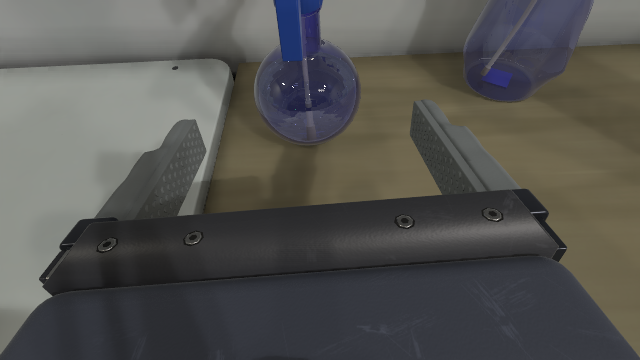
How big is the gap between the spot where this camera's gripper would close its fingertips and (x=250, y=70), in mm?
219

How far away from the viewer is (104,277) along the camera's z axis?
66mm

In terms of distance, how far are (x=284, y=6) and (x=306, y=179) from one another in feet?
0.443

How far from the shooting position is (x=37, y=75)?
0.338m

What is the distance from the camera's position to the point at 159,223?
0.255 ft

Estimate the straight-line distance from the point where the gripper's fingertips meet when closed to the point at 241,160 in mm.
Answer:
126

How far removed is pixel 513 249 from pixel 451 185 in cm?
5.5

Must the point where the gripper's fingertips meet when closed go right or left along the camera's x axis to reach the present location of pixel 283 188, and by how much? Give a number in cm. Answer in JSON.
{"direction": "left", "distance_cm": 2.3}

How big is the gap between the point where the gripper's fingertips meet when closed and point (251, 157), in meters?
0.123

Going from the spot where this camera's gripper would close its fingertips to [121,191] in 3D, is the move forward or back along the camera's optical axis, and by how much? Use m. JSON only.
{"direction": "back", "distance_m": 0.051}

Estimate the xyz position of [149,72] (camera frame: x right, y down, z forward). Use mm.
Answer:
(-185, -117, 331)

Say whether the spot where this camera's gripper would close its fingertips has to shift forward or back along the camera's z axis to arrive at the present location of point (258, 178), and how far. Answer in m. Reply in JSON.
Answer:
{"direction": "forward", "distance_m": 0.097}

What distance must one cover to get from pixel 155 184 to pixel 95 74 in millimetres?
310

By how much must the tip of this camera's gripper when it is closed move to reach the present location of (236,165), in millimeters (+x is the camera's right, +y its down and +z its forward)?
(-66, 15, 106)

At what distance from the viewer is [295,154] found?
27.1 centimetres

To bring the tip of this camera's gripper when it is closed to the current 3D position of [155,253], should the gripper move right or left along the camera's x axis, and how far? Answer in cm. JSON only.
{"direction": "left", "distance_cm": 3.0}

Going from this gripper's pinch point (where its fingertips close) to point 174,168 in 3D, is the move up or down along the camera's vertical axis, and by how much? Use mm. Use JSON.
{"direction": "down", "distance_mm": 23}

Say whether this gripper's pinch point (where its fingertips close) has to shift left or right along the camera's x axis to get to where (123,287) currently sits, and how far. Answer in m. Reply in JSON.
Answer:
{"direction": "left", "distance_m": 0.035}

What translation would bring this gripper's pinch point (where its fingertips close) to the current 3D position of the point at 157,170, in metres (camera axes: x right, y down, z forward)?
(-0.057, 0.024, -0.041)

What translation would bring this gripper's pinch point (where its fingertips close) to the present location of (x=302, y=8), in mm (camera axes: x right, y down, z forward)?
(-3, -78, 27)
